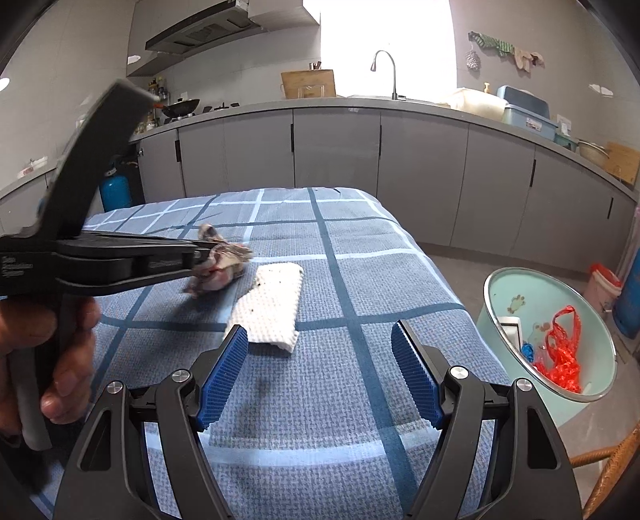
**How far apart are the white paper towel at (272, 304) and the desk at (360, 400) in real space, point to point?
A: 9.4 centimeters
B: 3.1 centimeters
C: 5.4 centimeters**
A

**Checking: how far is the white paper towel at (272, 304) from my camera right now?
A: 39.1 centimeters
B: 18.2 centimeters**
B

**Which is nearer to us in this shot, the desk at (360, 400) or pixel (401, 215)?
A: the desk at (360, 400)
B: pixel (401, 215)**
A

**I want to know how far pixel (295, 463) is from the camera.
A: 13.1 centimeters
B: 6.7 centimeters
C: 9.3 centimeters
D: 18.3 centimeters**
C

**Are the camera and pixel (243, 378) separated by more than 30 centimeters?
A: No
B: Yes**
A

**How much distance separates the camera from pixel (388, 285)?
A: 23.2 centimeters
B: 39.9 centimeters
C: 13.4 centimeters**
A

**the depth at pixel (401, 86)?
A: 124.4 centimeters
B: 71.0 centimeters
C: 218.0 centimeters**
A

